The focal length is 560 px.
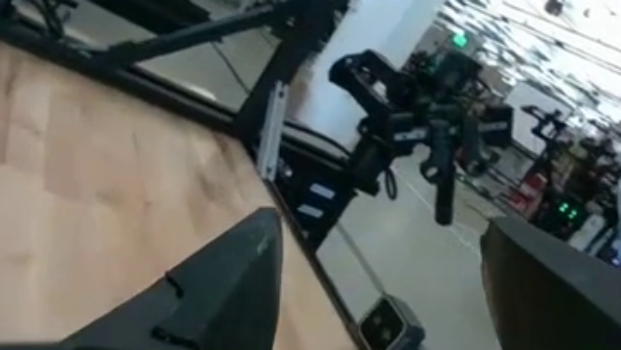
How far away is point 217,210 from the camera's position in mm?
534

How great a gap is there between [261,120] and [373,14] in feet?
8.256

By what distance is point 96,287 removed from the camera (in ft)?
1.154

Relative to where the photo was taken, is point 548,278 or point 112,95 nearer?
point 548,278

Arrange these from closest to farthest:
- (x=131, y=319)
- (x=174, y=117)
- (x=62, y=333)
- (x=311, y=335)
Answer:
(x=131, y=319)
(x=62, y=333)
(x=311, y=335)
(x=174, y=117)

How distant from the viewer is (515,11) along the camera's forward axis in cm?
401.1

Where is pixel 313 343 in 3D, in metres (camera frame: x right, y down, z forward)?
(0.003, 0.131, 0.444)

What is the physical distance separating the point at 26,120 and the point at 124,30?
31.5cm

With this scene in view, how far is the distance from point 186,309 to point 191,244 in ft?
1.318

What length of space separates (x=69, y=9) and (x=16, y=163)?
14.04 inches

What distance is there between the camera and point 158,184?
505 millimetres

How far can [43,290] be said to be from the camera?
12.73 inches

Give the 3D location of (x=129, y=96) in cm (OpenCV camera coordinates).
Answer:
(-20.2, -8.8, 62.6)

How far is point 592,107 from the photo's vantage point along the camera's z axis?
3767 mm

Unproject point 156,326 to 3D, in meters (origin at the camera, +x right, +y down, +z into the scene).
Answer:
(-0.017, 0.017, 0.063)

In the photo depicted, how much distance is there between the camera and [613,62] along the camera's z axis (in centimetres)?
371.5

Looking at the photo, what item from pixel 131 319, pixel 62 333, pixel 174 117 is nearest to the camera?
pixel 131 319

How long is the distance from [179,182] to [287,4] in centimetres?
31.0

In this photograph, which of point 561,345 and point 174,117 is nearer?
point 561,345

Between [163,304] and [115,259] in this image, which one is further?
[115,259]

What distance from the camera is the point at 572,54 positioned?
385.8 cm

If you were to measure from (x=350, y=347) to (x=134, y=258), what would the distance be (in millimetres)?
192

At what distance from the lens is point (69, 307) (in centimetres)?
32.4
